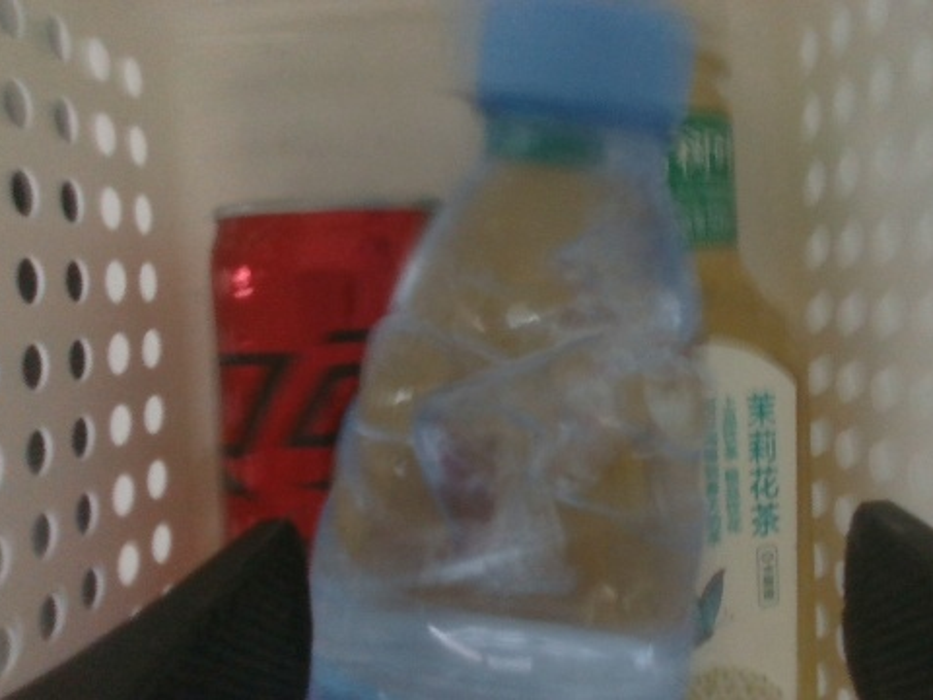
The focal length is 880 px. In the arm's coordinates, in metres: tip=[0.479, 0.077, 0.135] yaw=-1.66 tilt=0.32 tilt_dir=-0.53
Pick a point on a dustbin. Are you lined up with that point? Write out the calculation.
Dustbin: pixel (41, 292)
Where the gripper would land: (526, 482)
Gap right in the image ≈ -0.096 m
Gap up in the image ≈ 0.043 m
Image right, in the arm's axes = (cos(yaw), sin(yaw)) = (cos(-1.66), sin(-1.66)) = (-0.089, -0.996)
Image up, in the arm's axes = (-sin(yaw), cos(yaw)) = (0.996, -0.089)
Move = gap right × image right + gap up × image up = -0.096 × (-0.089, -0.996) + 0.043 × (0.996, -0.089) = (0.051, 0.092) m
New position = tip + move = (0.479, 0.077) + (0.051, 0.092) = (0.530, 0.169) m
Distance to move = √(0.051² + 0.092²) = 0.105 m
Lined up (within 0.02 m)? 0.105 ≥ 0.02, so no
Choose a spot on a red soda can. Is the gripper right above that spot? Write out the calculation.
Red soda can: pixel (296, 370)
Where the gripper would land: (526, 482)
Gap right in the image ≈ -0.048 m
Gap up in the image ≈ 0.024 m
Image right, in the arm's axes = (cos(yaw), sin(yaw)) = (cos(-1.66), sin(-1.66)) = (-0.089, -0.996)
Image up, in the arm's axes = (-sin(yaw), cos(yaw)) = (0.996, -0.089)
Move = gap right × image right + gap up × image up = -0.048 × (-0.089, -0.996) + 0.024 × (0.996, -0.089) = (0.028, 0.046) m
New position = tip + move = (0.479, 0.077) + (0.028, 0.046) = (0.507, 0.123) m
Distance to move = √(0.028² + 0.046²) = 0.054 m
Lined up (within 0.02 m)? 0.054 ≥ 0.02, so no
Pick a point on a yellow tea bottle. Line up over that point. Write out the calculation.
Yellow tea bottle: pixel (751, 448)
Where the gripper would land: (526, 482)
Gap right in the image ≈ 0.057 m
Gap up in the image ≈ -0.001 m
Image right, in the arm's axes = (cos(yaw), sin(yaw)) = (cos(-1.66), sin(-1.66)) = (-0.089, -0.996)
Image up, in the arm's axes = (-sin(yaw), cos(yaw)) = (0.996, -0.089)
Move = gap right × image right + gap up × image up = 0.057 × (-0.089, -0.996) + (-0.001) × (0.996, -0.089) = (-0.006, -0.057) m
New position = tip + move = (0.479, 0.077) + (-0.006, -0.057) = (0.473, 0.020) m
Distance to move = √((-0.006)² + (-0.057)²) = 0.057 m
Lined up before the move (within 0.02 m)? 0.057 ≥ 0.02, so no
